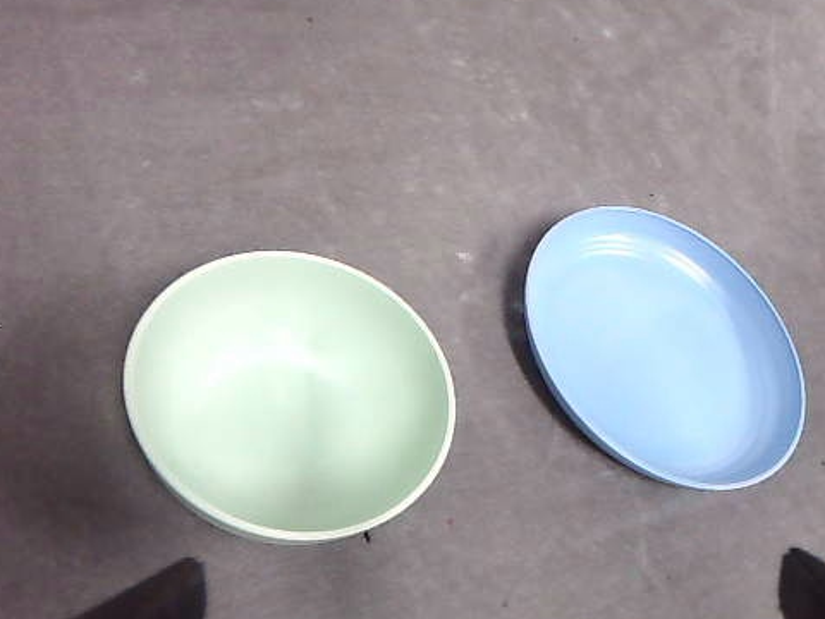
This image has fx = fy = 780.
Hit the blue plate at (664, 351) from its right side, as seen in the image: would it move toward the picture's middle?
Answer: Yes.
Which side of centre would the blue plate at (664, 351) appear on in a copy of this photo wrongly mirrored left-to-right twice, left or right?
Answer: Right.
